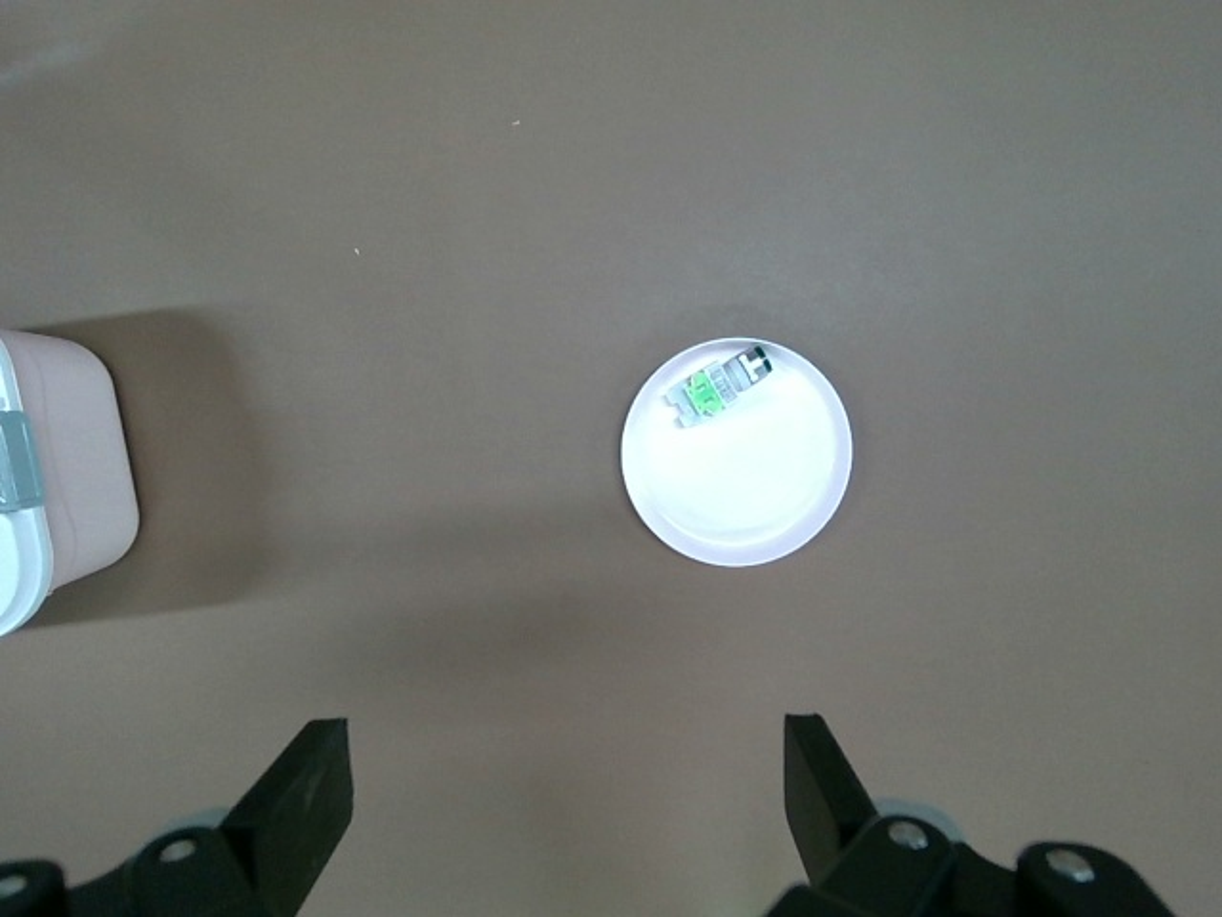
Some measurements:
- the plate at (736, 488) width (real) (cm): 18.4
